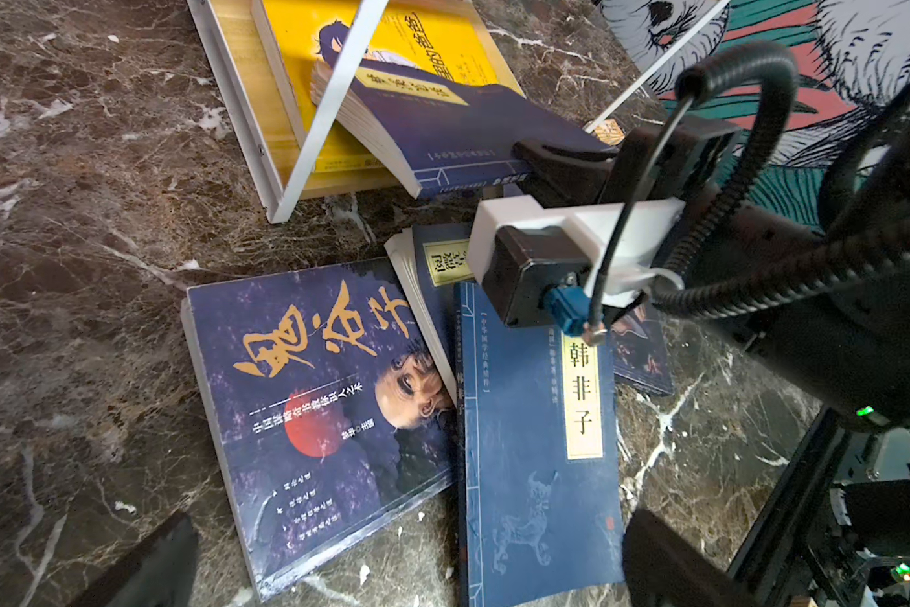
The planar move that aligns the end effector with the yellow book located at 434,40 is 31 millimeters right and 95 millimeters up.
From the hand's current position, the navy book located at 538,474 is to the right.
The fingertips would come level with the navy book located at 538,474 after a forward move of 146 millimeters.
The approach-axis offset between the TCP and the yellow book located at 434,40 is 377 millimeters.
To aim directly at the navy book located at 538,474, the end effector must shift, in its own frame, down.
